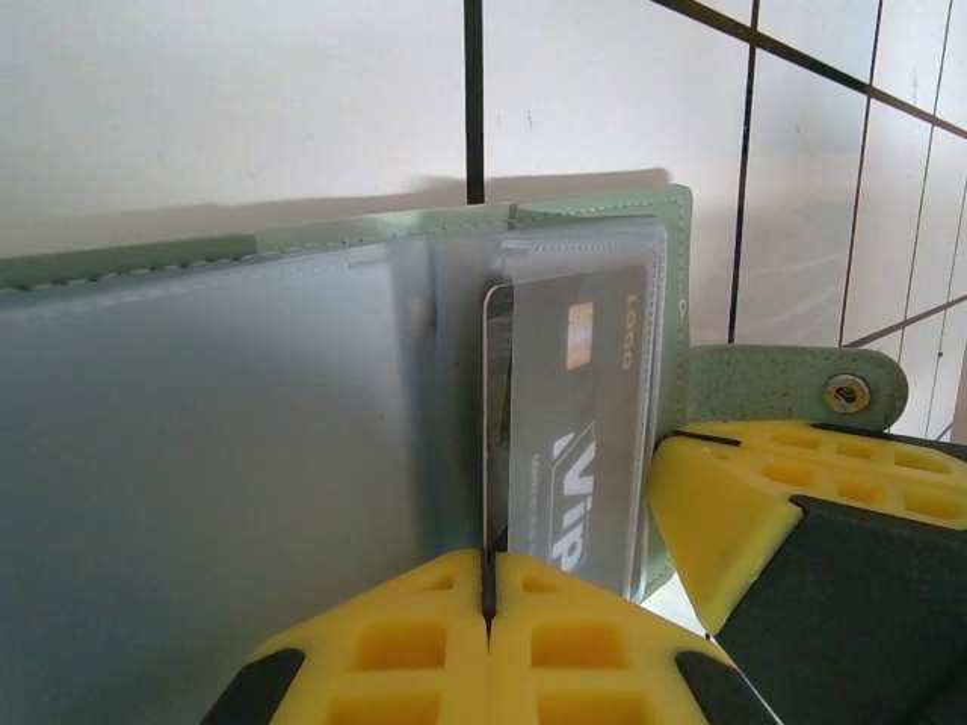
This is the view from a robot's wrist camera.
Is the tool tip left of the black credit card?
yes
So how far away from us is the black credit card in this picture?
approximately 107mm
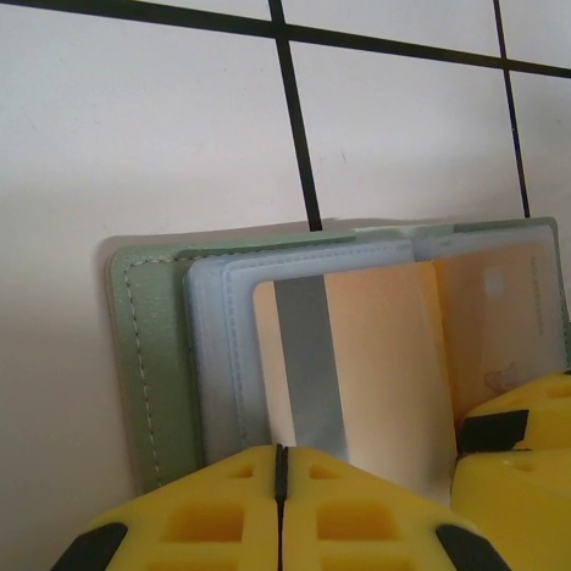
Is the tool tip left of the tan credit card at (350, 341)?
yes
So how far away from us is the tan credit card at (350, 341) in this picture?
approximately 108mm
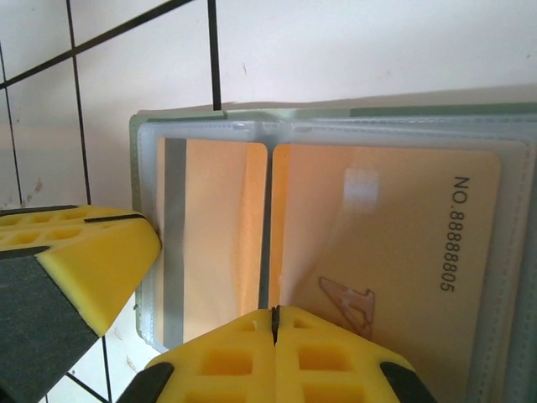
Is the tool tip left of the tan credit card at (381, 238)?
yes
So how far away from us is the printed number at (454, 226) in this picture?
approximately 67mm
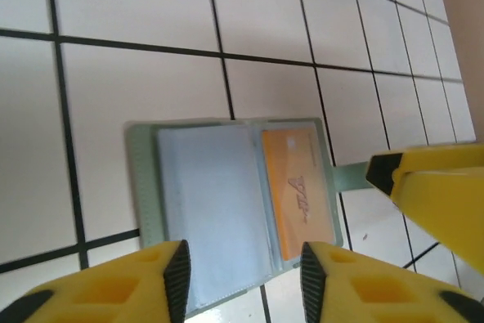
Is the tool tip left of the orange-gold plastic credit card?
yes
So how far away from us is the orange-gold plastic credit card in this picture?
approximately 238mm
